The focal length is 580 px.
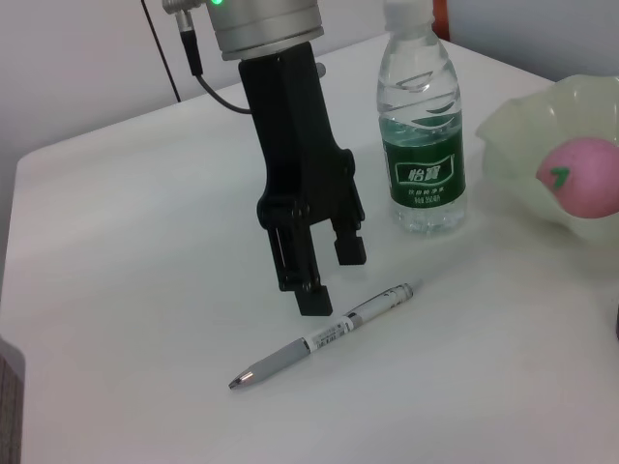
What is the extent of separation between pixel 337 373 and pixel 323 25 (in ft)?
2.103

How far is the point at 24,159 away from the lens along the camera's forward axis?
2.562 feet

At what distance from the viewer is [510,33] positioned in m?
0.753

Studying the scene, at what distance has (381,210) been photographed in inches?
20.14

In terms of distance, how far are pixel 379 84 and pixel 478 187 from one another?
146mm

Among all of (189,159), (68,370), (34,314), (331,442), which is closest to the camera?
(331,442)

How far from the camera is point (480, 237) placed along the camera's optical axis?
453 mm

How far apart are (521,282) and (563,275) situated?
28 mm

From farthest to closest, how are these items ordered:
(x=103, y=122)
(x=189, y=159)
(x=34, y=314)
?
(x=103, y=122)
(x=189, y=159)
(x=34, y=314)

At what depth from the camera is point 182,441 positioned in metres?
0.350

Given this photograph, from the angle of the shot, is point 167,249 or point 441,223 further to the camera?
point 167,249

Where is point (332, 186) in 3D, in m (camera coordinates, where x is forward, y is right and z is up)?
(0.366, 0.010, 0.030)

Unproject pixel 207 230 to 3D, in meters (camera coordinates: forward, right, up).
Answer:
(0.542, -0.101, 0.003)

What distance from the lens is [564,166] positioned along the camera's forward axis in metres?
0.416

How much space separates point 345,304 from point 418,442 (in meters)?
0.124

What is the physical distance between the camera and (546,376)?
1.104 feet

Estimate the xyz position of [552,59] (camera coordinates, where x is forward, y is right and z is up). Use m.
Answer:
(0.689, 0.275, 0.203)

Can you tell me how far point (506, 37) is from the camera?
76.6cm

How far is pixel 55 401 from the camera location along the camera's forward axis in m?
0.399

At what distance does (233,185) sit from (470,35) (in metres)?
0.457

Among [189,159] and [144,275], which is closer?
[144,275]

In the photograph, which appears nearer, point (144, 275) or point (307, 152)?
point (307, 152)

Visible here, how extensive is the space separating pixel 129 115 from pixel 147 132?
88 mm
